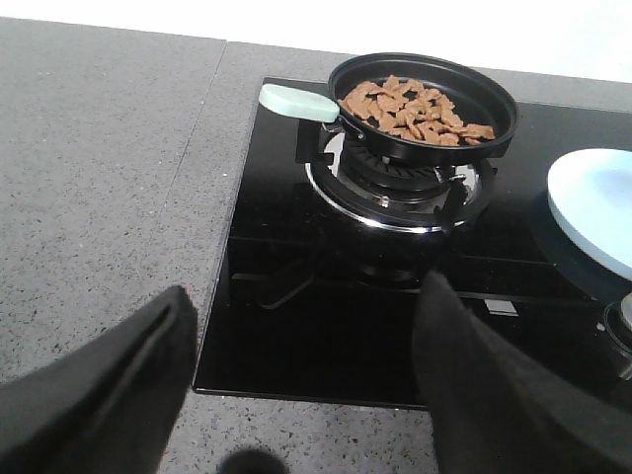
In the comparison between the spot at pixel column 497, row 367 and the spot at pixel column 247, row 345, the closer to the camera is the spot at pixel column 497, row 367.
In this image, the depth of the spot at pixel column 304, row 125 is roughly four hundred fourteen millimetres.
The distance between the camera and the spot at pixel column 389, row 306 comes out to three hundred fifty-five millimetres.
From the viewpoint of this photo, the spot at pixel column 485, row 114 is four hundred forty-four millimetres away.
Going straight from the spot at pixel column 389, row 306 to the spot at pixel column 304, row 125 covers one hundred sixty-seven millimetres.
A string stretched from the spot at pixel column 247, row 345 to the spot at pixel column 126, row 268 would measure one hundred thirteen millimetres.
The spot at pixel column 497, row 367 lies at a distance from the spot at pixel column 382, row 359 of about two hundred forty-eight millimetres.
